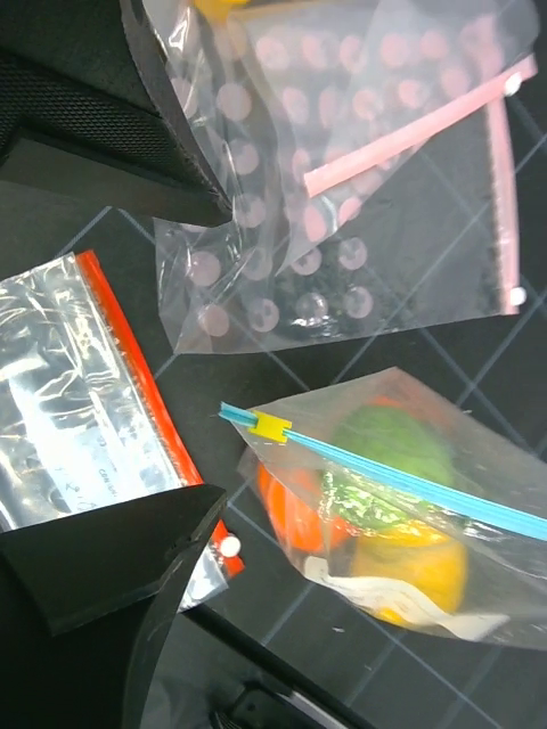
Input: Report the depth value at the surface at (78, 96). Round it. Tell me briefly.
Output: 8 centimetres or so.
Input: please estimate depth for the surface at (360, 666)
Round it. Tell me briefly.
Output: It's 39 centimetres away.
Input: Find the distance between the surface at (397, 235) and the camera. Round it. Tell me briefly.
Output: 37 centimetres.
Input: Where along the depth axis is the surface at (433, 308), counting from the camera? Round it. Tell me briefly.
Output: It's 39 centimetres away.
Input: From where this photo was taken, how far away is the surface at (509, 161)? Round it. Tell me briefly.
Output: Somewhere near 40 centimetres.
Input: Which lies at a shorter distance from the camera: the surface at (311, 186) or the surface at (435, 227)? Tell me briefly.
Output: Should be the surface at (311, 186).
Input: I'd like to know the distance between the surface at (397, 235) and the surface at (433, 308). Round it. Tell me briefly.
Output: Roughly 7 centimetres in a straight line.
